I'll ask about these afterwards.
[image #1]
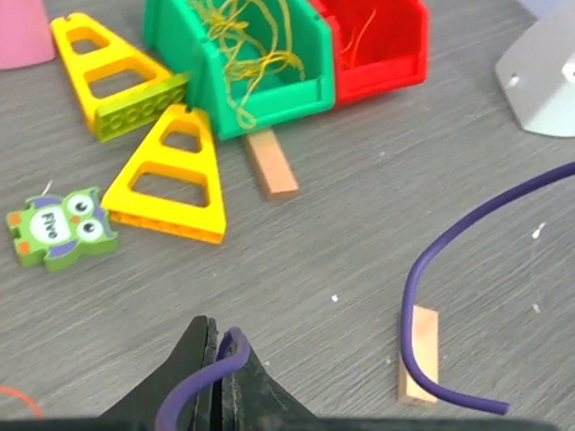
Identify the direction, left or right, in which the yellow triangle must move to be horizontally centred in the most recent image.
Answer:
right
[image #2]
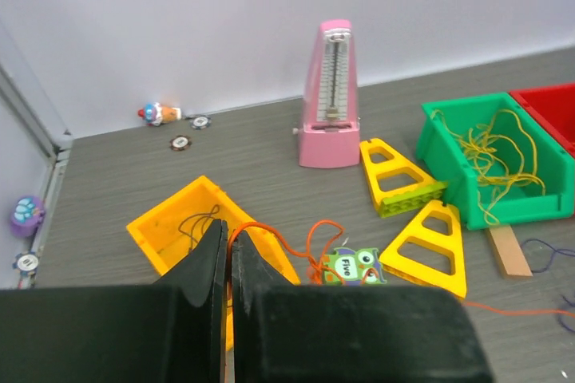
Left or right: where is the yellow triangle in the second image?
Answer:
right
